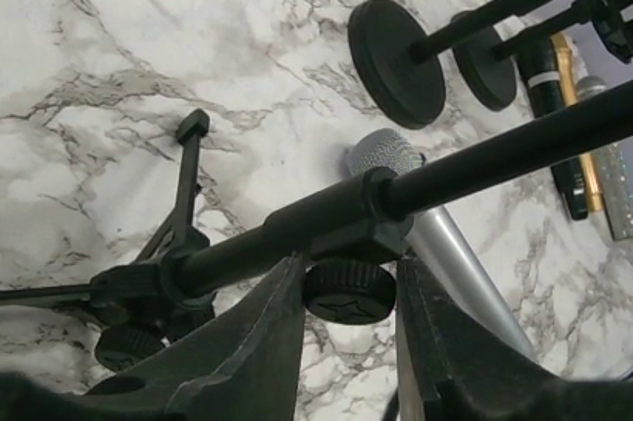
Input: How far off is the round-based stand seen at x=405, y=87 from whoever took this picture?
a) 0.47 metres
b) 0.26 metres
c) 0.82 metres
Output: a
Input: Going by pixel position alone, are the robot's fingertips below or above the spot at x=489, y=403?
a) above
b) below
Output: a
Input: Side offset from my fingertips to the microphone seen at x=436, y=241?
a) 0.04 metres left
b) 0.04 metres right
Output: b
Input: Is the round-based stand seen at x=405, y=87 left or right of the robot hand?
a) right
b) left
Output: a
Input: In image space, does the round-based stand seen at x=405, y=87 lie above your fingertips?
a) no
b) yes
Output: b
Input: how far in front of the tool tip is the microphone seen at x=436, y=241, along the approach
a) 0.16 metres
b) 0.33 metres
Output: a
